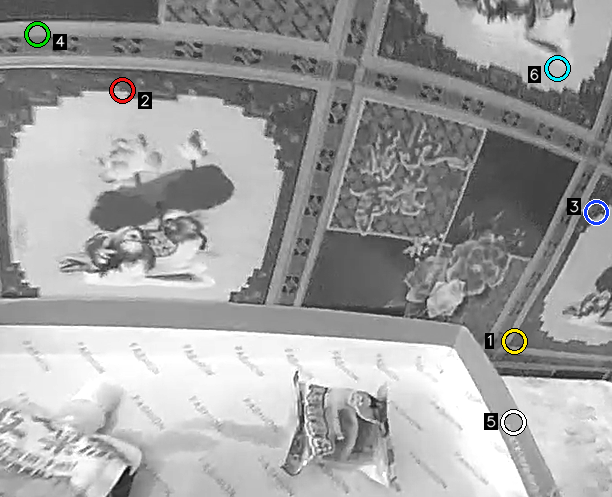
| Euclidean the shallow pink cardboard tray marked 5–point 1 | 9.0 cm. |
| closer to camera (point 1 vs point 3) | Point 3. |
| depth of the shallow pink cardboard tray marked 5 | 26.2 cm. |
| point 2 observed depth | 20.0 cm. |
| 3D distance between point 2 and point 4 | 3.9 cm. |
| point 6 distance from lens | 24.0 cm. |
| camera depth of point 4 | 17.7 cm. |
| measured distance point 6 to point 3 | 9.5 cm. |
